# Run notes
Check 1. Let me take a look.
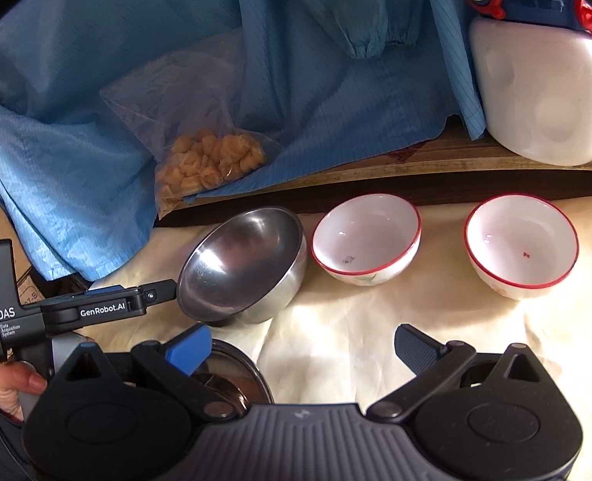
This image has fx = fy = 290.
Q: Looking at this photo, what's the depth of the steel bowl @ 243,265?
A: Approximately 10.6 in.
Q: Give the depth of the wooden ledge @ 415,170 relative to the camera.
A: Approximately 8.2 in.
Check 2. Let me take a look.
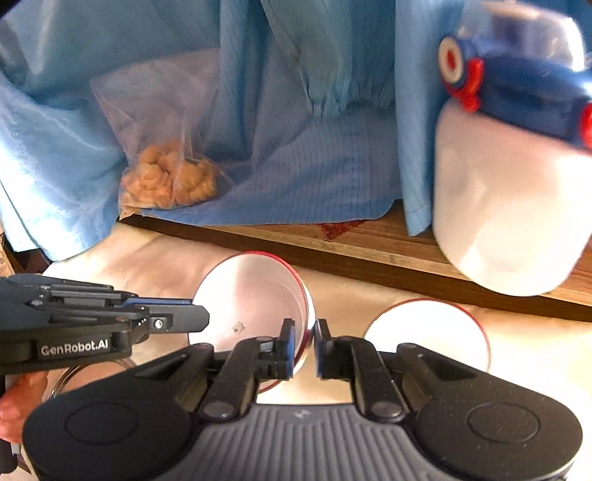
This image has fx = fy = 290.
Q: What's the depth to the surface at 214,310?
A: Approximately 6.9 in.
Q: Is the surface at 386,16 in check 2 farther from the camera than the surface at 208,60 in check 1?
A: Nope.
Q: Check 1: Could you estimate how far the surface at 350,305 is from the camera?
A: Approximately 8.4 in.
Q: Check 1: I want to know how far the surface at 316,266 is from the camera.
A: Approximately 10.1 in.
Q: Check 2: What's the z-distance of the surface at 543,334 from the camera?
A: Approximately 5.7 in.
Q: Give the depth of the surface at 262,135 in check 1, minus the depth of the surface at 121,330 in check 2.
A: 7.1 in.
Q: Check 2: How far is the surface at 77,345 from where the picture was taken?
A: Approximately 3.5 in.
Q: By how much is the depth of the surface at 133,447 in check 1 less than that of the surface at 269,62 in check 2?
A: 7.7 in.
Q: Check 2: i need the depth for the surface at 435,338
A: Approximately 6.9 in.
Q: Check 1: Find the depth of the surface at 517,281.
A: Approximately 6.3 in.
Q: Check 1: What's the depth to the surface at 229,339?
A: Approximately 9.4 in.
